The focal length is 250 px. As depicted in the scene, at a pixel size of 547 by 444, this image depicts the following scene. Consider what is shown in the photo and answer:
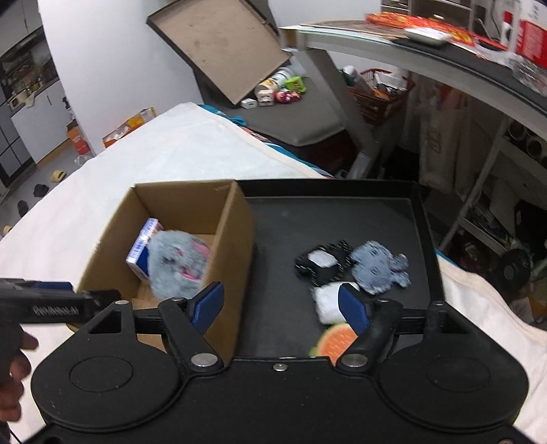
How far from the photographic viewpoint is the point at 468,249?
2.140 feet

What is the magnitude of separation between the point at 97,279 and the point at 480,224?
782 millimetres

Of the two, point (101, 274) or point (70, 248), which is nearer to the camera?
point (101, 274)

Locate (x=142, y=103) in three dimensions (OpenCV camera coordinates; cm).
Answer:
(-86.7, -76.5, 130.1)

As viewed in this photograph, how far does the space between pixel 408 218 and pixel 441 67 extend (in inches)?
8.23

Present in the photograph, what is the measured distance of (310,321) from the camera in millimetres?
260

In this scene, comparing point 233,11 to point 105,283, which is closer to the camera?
point 105,283

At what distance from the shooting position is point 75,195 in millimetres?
487

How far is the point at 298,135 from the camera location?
541 mm

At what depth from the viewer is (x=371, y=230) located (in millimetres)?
323

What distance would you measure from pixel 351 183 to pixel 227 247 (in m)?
0.202

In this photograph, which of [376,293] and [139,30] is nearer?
[376,293]

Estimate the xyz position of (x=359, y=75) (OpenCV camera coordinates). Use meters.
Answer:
(0.172, -0.328, 0.471)

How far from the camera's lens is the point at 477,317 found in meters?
0.215

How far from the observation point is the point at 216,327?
198 millimetres

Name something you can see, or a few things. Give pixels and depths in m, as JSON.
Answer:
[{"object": "black tray", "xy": [424, 218], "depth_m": 0.289}, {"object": "flat grey plush", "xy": [376, 266], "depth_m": 0.269}]

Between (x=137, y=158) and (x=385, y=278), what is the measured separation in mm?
579

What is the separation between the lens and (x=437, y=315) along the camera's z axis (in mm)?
75
